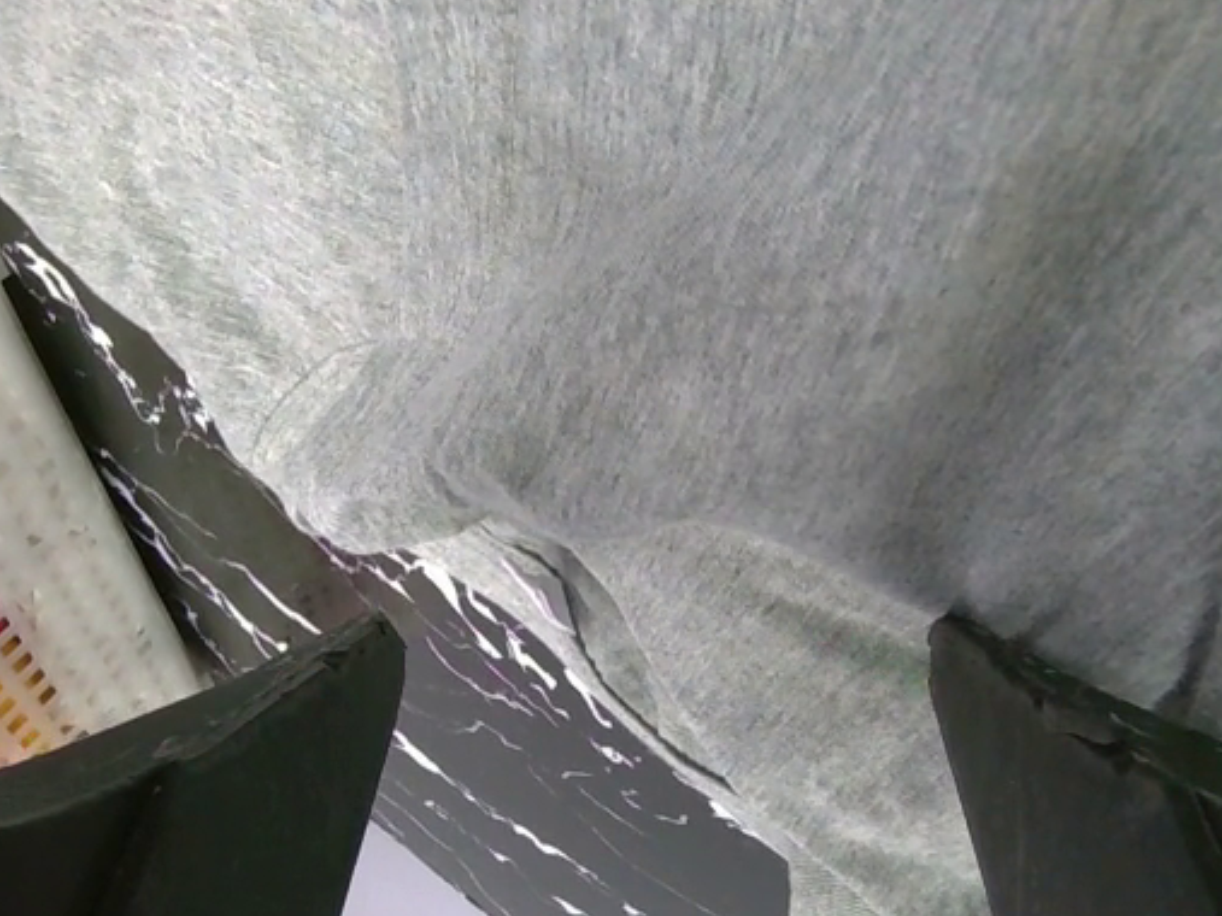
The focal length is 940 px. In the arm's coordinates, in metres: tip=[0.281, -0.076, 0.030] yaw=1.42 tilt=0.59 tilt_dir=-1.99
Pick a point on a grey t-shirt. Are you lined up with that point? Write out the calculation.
Grey t-shirt: at (813, 290)
Going straight down, the gripper lands at: (709, 591)
Error right in the picture ~ 0.009 m
Error up in the picture ~ 0.054 m
Picture right, in the arm's axes = (cos(yaw), sin(yaw)) = (cos(1.42), sin(1.42)) = (0.150, 0.989)
Picture up, in the arm's axes = (-sin(yaw), cos(yaw)) = (-0.989, 0.150)
Move = error right * picture right + error up * picture up = 0.009 * (0.150, 0.989) + 0.054 * (-0.989, 0.150) = (-0.052, 0.017) m
Goal = tip + move = (0.281, -0.076) + (-0.052, 0.017) = (0.229, -0.059) m
Distance to move = sqrt((-0.052)**2 + 0.017**2) = 0.055 m
Lined up (within 0.02 m)? 0.055 >= 0.02, so no
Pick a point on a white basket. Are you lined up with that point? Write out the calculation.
White basket: at (42, 639)
Going straight down, the gripper lands at: (709, 591)
Error right in the picture ~ -0.274 m
Error up in the picture ~ -0.158 m
Picture right, in the arm's axes = (cos(yaw), sin(yaw)) = (cos(1.42), sin(1.42)) = (0.150, 0.989)
Picture up, in the arm's axes = (-sin(yaw), cos(yaw)) = (-0.989, 0.150)
Move = error right * picture right + error up * picture up = -0.274 * (0.150, 0.989) + (-0.158) * (-0.989, 0.150) = (0.115, -0.295) m
Goal = tip + move = (0.281, -0.076) + (0.115, -0.295) = (0.396, -0.371) m
Distance to move = sqrt(0.115**2 + (-0.295)**2) = 0.317 m
Lined up (within 0.02 m)? 0.317 >= 0.02, so no
